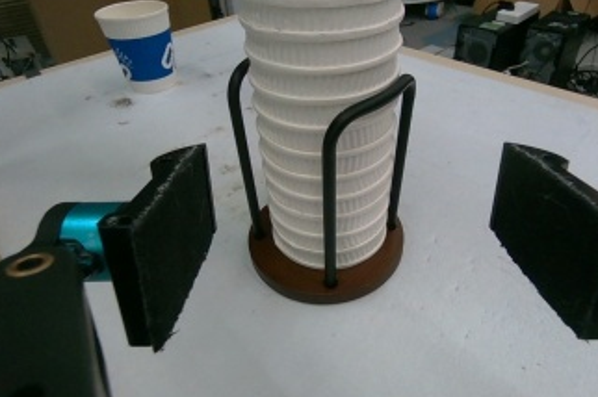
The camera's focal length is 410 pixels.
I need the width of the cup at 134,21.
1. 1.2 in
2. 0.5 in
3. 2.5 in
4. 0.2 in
3.
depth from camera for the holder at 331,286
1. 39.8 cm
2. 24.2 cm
2.
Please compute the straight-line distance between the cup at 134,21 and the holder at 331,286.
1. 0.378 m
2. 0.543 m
1.
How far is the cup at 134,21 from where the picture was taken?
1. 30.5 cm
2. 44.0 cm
2.
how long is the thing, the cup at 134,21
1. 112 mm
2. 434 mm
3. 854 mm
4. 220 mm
1.
